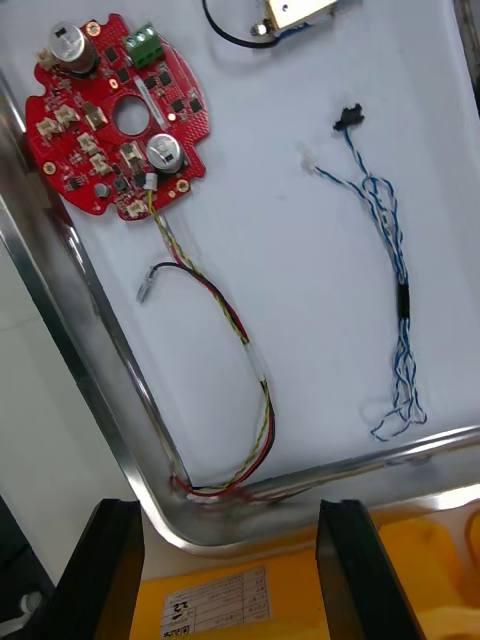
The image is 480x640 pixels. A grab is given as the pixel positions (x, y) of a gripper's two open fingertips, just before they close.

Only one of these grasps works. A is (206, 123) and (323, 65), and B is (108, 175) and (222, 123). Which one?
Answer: B

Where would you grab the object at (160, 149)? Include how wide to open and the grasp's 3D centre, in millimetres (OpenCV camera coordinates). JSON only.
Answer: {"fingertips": [[137, 180], [197, 132]], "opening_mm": 38, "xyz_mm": [-32, -81, 194]}

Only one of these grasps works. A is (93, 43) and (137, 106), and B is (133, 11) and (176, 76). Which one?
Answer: B

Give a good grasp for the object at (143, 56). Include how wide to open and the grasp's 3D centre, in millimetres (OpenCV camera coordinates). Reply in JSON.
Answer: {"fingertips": [[129, 17], [161, 82]], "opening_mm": 32, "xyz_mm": [-41, -129, 187]}

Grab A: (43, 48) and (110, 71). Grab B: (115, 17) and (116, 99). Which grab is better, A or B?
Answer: A

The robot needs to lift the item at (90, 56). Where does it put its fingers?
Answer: [[48, 85], [108, 27]]

